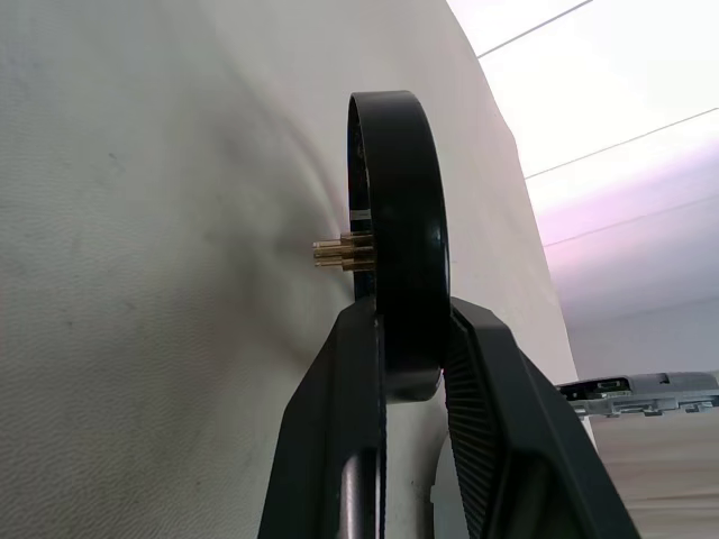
From the look of it, the spot at pixel (229, 179) is thirteen centimetres from the camera.
Looking through the camera, the spot at pixel (167, 307) is about ten centimetres away.
In this photo, of the spot at pixel (94, 279) and the spot at pixel (237, 168), the one closer to the camera is the spot at pixel (94, 279).
Looking through the camera, the spot at pixel (228, 148) is about fourteen centimetres away.
The spot at pixel (92, 167) lies at roughly ten centimetres from the camera.
Along the camera's viewing axis, the spot at pixel (367, 343) is seven centimetres out.
